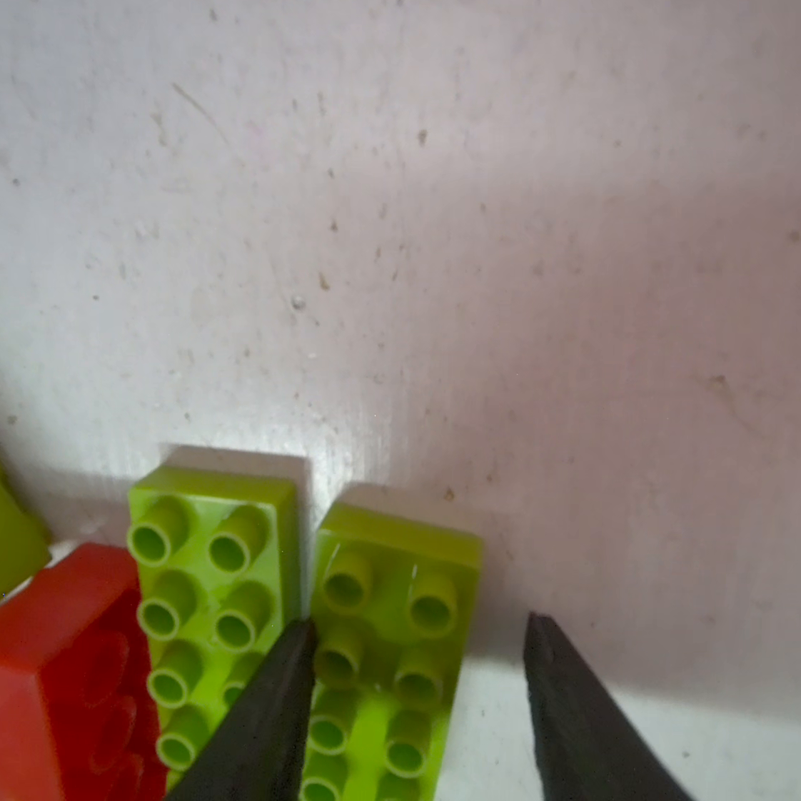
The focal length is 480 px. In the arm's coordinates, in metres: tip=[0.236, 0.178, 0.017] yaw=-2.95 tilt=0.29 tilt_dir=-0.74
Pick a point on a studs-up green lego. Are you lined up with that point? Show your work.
Studs-up green lego: pixel (386, 595)
Spot straight below the gripper: (410, 644)
Error right in the image: about -0.004 m
Error up in the image: about 0.012 m
Image right, in the arm's axes = (cos(yaw), sin(yaw)) = (cos(-2.95), sin(-2.95)) = (-0.982, -0.190)
Image up, in the arm's axes = (-sin(yaw), cos(yaw)) = (0.190, -0.982)
Move = error right * image right + error up * image up = -0.004 * (-0.982, -0.190) + 0.012 * (0.190, -0.982) = (0.006, -0.011) m
Goal = tip + move = (0.236, 0.178) + (0.006, -0.011) = (0.242, 0.167) m
Distance to move = sqrt(0.006^2 + (-0.011)^2) = 0.013 m
Lined up (within 0.02 m)? 0.013 < 0.02, so yes
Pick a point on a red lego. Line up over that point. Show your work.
Red lego: pixel (54, 670)
Spot straight below the gripper: (410, 644)
Error right in the image: about -0.061 m
Error up in the image: about 0.003 m
Image right, in the arm's axes = (cos(yaw), sin(yaw)) = (cos(-2.95), sin(-2.95)) = (-0.982, -0.190)
Image up, in the arm's axes = (-sin(yaw), cos(yaw)) = (0.190, -0.982)
Move = error right * image right + error up * image up = -0.061 * (-0.982, -0.190) + 0.003 * (0.190, -0.982) = (0.060, 0.009) m
Goal = tip + move = (0.236, 0.178) + (0.060, 0.009) = (0.296, 0.187) m
Distance to move = sqrt(0.060^2 + 0.009^2) = 0.061 m
Lined up before moving (within 0.02 m)? 0.061 >= 0.02, so no
